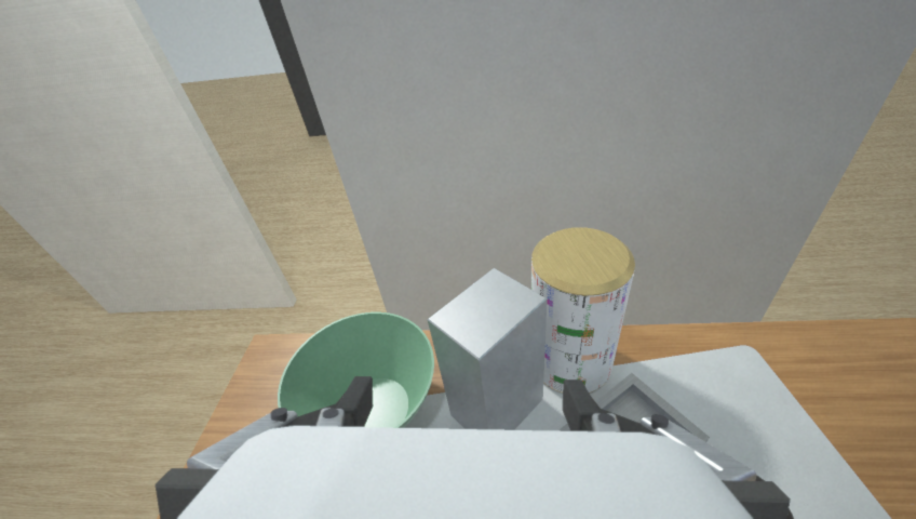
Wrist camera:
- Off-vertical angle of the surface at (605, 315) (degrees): 0
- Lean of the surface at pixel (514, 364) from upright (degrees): 0
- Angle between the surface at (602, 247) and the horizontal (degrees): 0
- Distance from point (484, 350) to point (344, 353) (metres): 0.167
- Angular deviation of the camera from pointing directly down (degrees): 49
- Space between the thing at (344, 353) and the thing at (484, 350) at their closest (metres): 0.006
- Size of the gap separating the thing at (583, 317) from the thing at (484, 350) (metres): 0.010
